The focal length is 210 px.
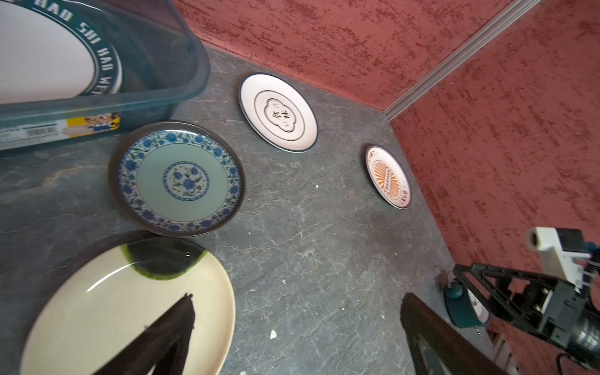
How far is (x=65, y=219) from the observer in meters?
0.201

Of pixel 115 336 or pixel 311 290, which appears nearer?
pixel 115 336

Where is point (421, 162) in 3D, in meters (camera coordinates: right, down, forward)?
(0.443, -0.078, 0.757)

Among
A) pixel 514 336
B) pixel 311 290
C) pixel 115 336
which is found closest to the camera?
pixel 115 336

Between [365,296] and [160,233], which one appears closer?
[160,233]

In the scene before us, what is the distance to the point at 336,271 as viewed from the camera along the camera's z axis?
1.169 ft

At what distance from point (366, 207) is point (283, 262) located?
0.251 metres

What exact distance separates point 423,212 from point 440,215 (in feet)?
0.417

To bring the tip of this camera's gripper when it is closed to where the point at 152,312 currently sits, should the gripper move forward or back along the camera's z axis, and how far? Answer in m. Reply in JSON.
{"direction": "forward", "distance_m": 0.113}

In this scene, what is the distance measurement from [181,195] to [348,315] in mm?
299

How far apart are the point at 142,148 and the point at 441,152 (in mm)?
811

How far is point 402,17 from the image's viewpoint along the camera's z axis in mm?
502

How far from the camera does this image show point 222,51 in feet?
1.404

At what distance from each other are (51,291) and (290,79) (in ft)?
1.686

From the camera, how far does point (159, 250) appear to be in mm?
221

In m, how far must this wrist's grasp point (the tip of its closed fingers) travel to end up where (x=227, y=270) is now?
0.197

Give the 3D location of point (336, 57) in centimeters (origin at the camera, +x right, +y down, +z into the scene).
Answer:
(10.2, -31.4, 55.2)

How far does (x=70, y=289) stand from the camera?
175 millimetres

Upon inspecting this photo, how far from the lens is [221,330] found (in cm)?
22.6

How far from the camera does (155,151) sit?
0.879 feet

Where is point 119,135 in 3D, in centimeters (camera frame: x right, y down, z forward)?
(-21.8, -5.8, 25.7)

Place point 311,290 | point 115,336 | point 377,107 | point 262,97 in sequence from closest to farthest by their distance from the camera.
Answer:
point 115,336, point 311,290, point 262,97, point 377,107

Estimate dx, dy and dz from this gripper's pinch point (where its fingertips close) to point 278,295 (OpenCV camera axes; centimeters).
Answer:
(-2.5, 8.8, 19.2)

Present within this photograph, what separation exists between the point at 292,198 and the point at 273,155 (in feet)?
0.272

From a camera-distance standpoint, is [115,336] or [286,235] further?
[286,235]

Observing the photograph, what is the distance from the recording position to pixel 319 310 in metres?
0.311

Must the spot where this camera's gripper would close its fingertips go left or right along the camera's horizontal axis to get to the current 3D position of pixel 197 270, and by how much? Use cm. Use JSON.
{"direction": "left", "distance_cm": 11.3}
